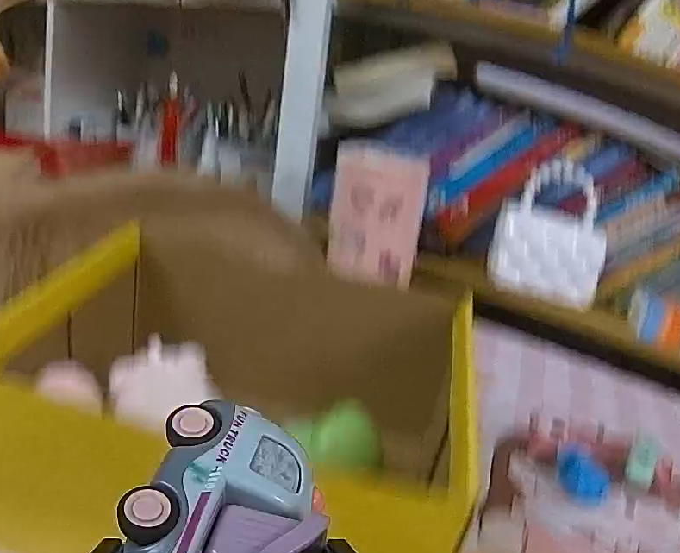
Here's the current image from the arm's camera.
Q: If I drew a straight line from the point at x=435, y=524 to the point at x=549, y=493, how long would it be? In centimeters, please.
A: 24.6
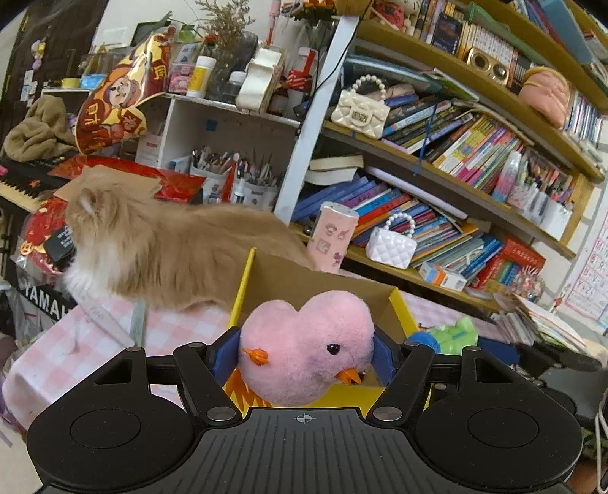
Q: If I drew a straight line from the point at x=344, y=160 to the point at x=112, y=266, how long would it be? In centimeters, please.
A: 58.3
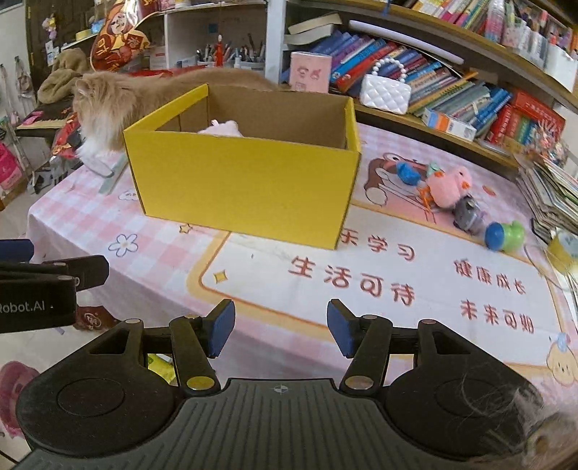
Q: If I drew a straight line from the point at x=368, y=111 to the point at x=338, y=109, how long would it be? In centimeters, please.
A: 29.7
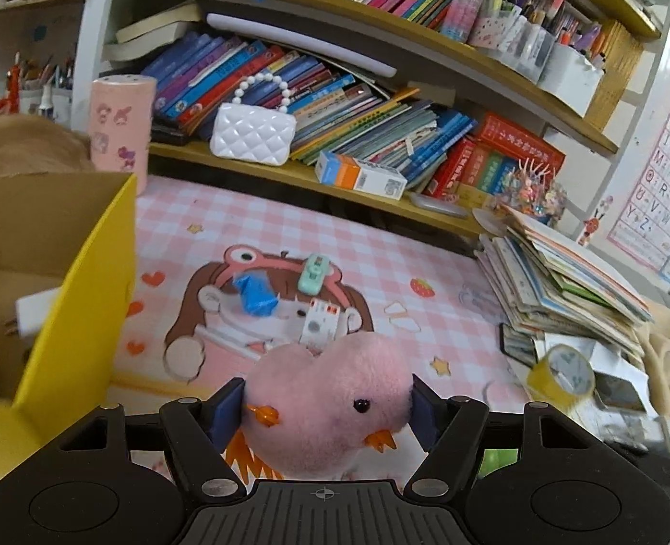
Q: If I drew a straight line from the point at x=556, y=105 to the point at x=272, y=330, how long would it be? In centimeters, please.
A: 57.6
